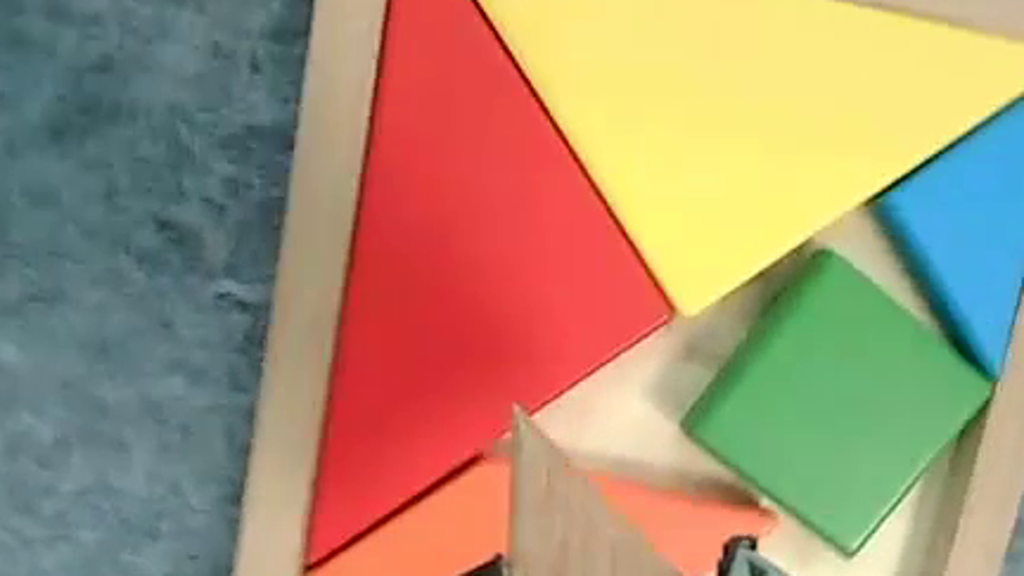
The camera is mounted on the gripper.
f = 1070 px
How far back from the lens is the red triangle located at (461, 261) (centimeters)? 15.7 centimeters
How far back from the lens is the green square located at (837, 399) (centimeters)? 16.5 centimeters
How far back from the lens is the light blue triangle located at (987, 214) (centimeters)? 16.3 centimeters
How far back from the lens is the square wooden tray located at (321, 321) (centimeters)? 15.9 centimeters
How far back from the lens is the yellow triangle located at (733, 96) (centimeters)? 15.6 centimeters
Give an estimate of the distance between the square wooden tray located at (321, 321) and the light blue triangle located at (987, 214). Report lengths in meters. 0.102 meters
